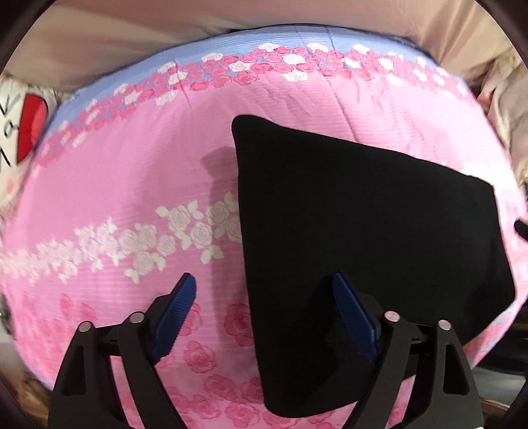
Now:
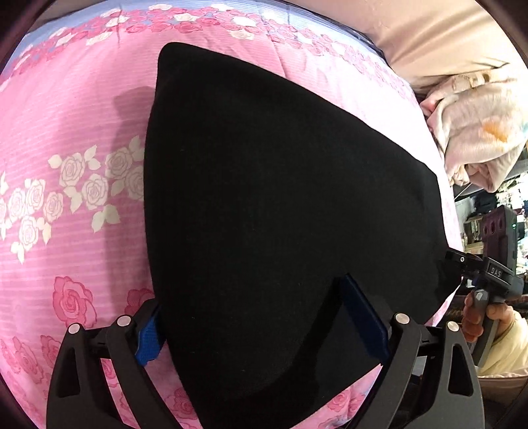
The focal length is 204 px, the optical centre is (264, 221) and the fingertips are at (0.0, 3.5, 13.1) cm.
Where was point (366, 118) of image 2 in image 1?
[424, 139]
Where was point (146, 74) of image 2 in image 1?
[224, 134]
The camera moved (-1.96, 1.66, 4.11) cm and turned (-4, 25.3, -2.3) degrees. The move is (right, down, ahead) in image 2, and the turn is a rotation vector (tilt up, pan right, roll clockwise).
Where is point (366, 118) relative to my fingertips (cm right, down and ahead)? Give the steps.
Match in image 1: (424, 139)
Lens distortion: too large to triangulate
Depth: about 23.6 cm
Right of the camera: about 14.4 cm
Down from the camera: about -14.6 cm
Offset = (right, down, depth) - fingertips = (14.4, -14.6, 23.6) - (0.0, 3.5, 13.1) = (14.4, -18.1, 10.5) cm
Would closing now pinch that exact spot? no
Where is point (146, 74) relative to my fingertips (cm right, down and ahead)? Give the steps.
Match in image 1: (224, 134)
Lens distortion: too large to triangulate
Depth: about 12.2 cm
Right of the camera: about -10.5 cm
Down from the camera: about -13.1 cm
Offset = (right, down, depth) - fingertips = (-10.5, -13.1, 12.2) - (0.0, 3.5, 13.1) = (-10.5, -16.6, -0.9) cm
Would closing now pinch that exact spot? no
